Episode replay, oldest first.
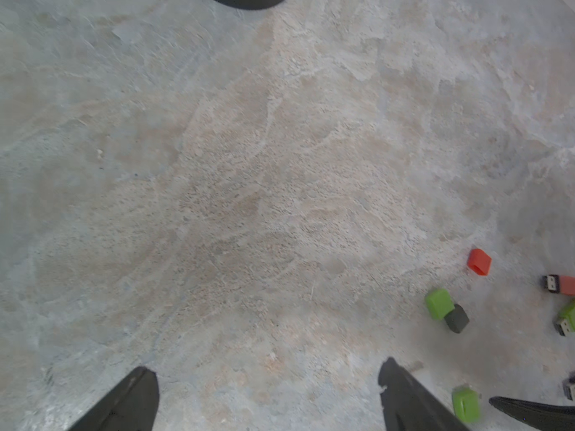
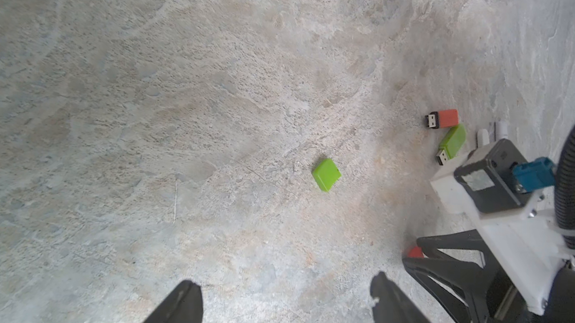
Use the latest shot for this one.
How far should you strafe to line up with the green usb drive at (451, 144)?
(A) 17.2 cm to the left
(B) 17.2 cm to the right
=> B
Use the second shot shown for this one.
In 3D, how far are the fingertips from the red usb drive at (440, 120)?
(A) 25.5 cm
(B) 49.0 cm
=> A
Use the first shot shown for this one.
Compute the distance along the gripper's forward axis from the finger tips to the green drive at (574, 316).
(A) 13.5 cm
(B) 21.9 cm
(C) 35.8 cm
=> A
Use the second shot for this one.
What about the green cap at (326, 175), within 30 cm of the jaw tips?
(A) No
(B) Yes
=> B
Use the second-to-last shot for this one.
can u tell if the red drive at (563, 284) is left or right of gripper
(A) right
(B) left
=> A
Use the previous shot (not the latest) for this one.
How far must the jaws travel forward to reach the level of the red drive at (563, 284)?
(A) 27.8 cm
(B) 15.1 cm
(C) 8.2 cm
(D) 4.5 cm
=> B
